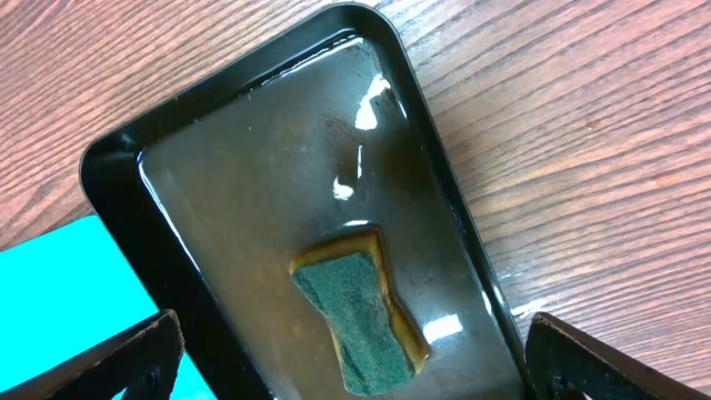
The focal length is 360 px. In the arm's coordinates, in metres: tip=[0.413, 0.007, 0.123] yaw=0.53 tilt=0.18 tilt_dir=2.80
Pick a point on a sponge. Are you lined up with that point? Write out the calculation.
Sponge: pixel (339, 270)
Going straight down, the gripper lands at: (378, 197)
Gap right in the picture ≈ -0.020 m
Gap up in the picture ≈ -0.034 m
Picture right, in the arm's axes = (cos(yaw), sin(yaw)) = (cos(0.53), sin(0.53)) = (0.863, 0.506)
Picture up, in the arm's axes = (-sin(yaw), cos(yaw)) = (-0.506, 0.863)
Move = gap right · picture right + gap up · picture up = -0.020 · (0.863, 0.506) + (-0.034) · (-0.506, 0.863) = (0.000, -0.039) m
Goal = tip + move = (0.413, 0.007) + (0.000, -0.039) = (0.413, -0.032) m
Length of the move = √(0.000² + (-0.039)²) = 0.039 m
Lined up (within 0.02 m)? 0.039 ≥ 0.02, so no
